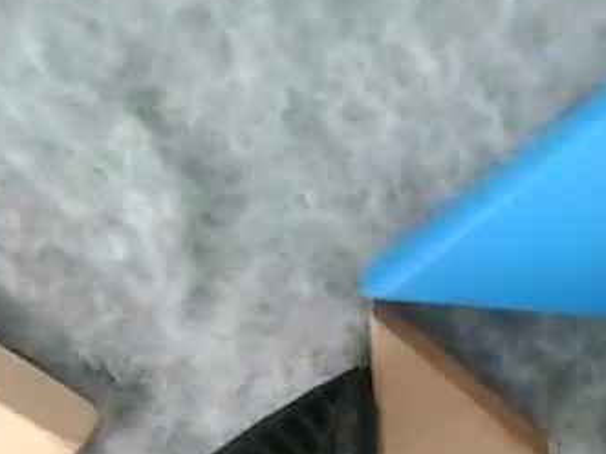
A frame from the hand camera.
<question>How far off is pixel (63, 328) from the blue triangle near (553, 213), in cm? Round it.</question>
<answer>7 centimetres or so.</answer>
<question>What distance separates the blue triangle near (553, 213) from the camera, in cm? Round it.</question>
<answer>Maybe 9 centimetres.</answer>
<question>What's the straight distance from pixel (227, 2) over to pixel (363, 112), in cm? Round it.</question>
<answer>Just about 2 centimetres.</answer>
